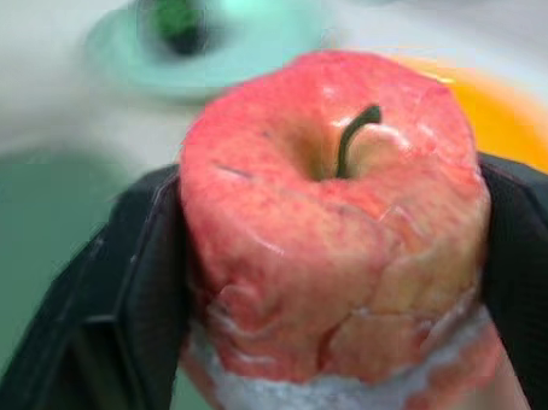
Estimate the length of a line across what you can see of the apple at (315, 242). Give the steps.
Actual size: about 4.6 cm
Edges: (192, 245), (485, 239)
Size in the image = sqrt((485 - 192)^2 + (245 - 239)^2) = 293 px
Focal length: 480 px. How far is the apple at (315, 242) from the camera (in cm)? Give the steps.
Distance from the camera = focal length * actual size / size in the image = 480 * 4.6 / 293 = 7.5 cm
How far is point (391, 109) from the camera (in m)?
0.09
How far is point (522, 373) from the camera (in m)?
0.07
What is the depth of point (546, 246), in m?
0.07
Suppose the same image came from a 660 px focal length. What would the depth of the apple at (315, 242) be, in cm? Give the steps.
Distance from the camera = focal length * actual size / size in the image = 660 * 4.6 / 293 = 10.4 cm
